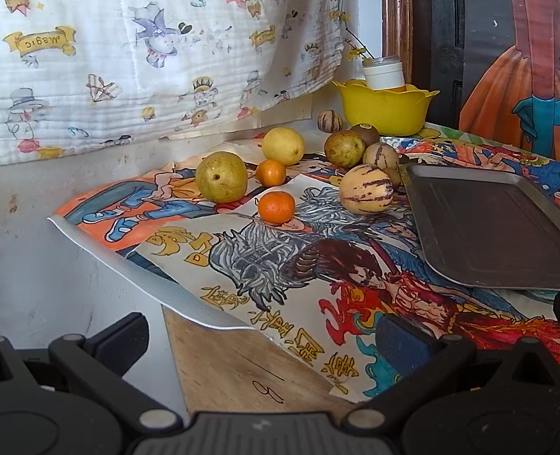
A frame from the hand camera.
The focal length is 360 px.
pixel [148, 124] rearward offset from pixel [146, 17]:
5.5 centimeters
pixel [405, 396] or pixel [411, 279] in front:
Pixel [405, 396]
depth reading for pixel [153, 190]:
38.4 centimeters
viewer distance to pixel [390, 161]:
44.8 centimeters
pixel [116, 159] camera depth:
39.1 centimeters
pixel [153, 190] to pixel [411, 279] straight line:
28.9 centimeters
